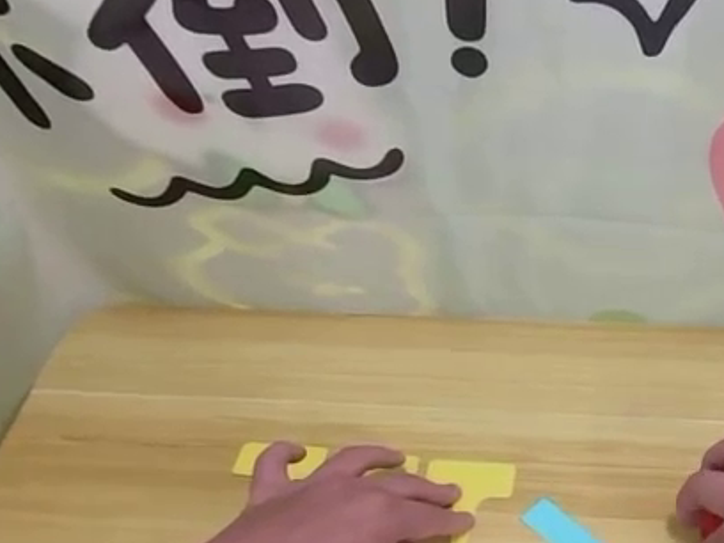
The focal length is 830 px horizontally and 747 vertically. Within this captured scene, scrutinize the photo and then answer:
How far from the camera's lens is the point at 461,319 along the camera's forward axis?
2.149ft

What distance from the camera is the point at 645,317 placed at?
61.4 cm

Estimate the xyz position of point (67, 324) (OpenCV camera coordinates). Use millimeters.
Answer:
(-216, 49, 709)

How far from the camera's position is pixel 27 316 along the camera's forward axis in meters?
0.676

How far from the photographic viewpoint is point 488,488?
52.4 cm

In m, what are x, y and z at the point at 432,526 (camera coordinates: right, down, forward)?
(0.037, 0.159, 0.461)

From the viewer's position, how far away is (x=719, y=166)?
0.469 metres

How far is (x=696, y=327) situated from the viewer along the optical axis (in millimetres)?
606

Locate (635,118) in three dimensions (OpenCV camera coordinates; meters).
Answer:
(0.151, -0.096, 0.467)

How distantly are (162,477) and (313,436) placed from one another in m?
0.100

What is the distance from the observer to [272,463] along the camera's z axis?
19.29 inches

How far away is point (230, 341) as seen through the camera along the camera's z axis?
67.1 centimetres

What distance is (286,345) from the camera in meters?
0.660
